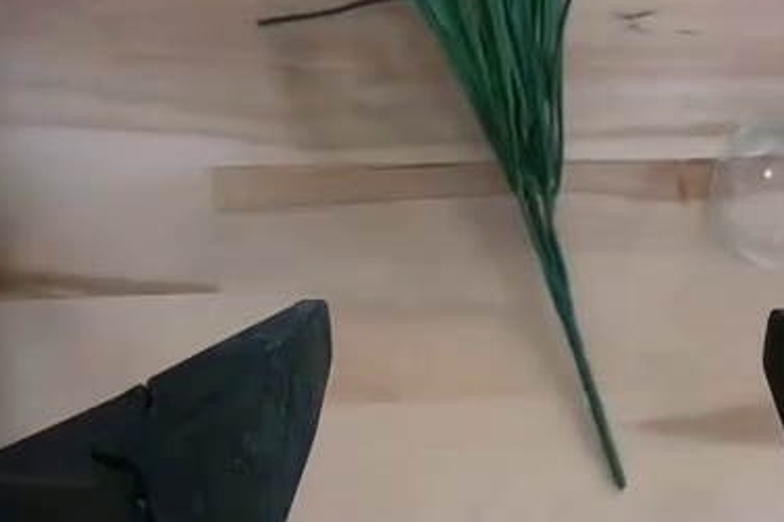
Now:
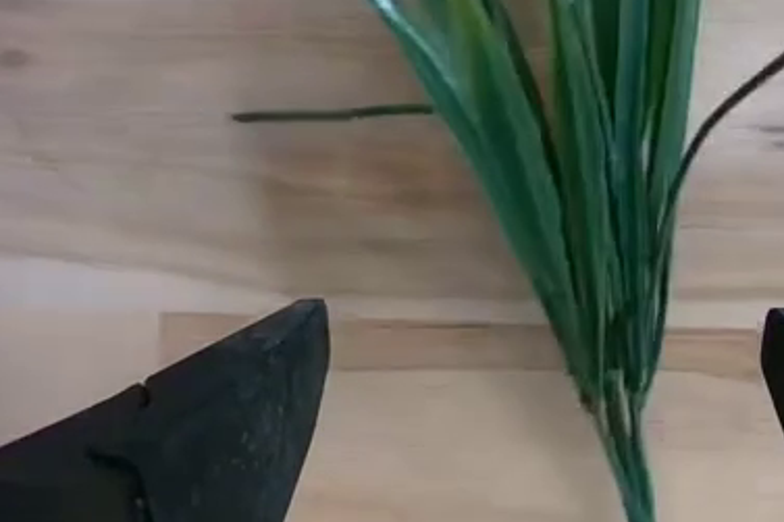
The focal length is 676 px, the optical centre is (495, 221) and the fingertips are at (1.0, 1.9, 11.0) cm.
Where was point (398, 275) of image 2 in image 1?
[379, 131]
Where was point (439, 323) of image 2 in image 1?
[410, 164]
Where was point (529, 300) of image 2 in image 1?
[473, 144]
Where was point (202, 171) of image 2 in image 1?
[238, 62]
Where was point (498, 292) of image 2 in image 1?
[451, 139]
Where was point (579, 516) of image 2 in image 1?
[520, 307]
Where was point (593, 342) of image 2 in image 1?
[511, 160]
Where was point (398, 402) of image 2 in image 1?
[383, 226]
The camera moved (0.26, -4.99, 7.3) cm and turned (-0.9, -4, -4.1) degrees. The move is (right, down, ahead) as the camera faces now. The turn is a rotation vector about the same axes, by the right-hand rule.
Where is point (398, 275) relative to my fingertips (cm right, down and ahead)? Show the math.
In image 1: (379, 131)
Lens distortion: small
With the camera's turn undone = (379, 131) rotated by (0.9, 4, 4.1) degrees = (434, 115)
Disparity in y = 115 - 275 = -160 px
Pixels from centre = 115 - 221 = -106 px
Depth = (focal length * move down - pixels from centre * move ahead) / disparity = (676 * (-4.99) - (-106) * 7.3) / (-160) = (-3373.24 - (-773.8)) / (-160) = -2599.44 / (-160) = 16.2 cm
Right of the camera = (x - centre x) * depth / focal length = (398 - 495) * 16.2 / 676 = -2.3 cm
Down from the camera = (y - centre y) * depth / focal length = (275 - 221) * 16.2 / 676 = 1.3 cm
Offset = (right, down, depth) - fingertips = (-2.3, 1.3, 16.2) - (1.0, 1.9, 11.0) = (-3.3, -0.6, 5.2) cm
Would closing now pinch that exact spot? no
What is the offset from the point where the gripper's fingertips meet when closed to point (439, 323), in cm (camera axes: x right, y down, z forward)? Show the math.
In image 1: (410, 164)
Lens distortion: small
With the camera's turn undone = (410, 164) rotated by (0.9, 4, 4.1) degrees = (462, 149)
Disparity in y = 149 - 323 = -174 px
Pixels from centre = 149 - 221 = -72 px
Depth = (focal length * move down - pixels from centre * move ahead) / disparity = (676 * (-4.99) - (-72) * 7.3) / (-174) = (-3373.24 - (-525.6)) / (-174) = -2847.64 / (-174) = 16.4 cm
Right of the camera = (x - centre x) * depth / focal length = (439 - 495) * 16.4 / 676 = -1.4 cm
Down from the camera = (y - centre y) * depth / focal length = (323 - 221) * 16.4 / 676 = 2.5 cm
Offset = (right, down, depth) - fingertips = (-1.4, 2.5, 16.4) - (1.0, 1.9, 11.0) = (-2.4, 0.6, 5.4) cm
Would closing now pinch that exact spot? no
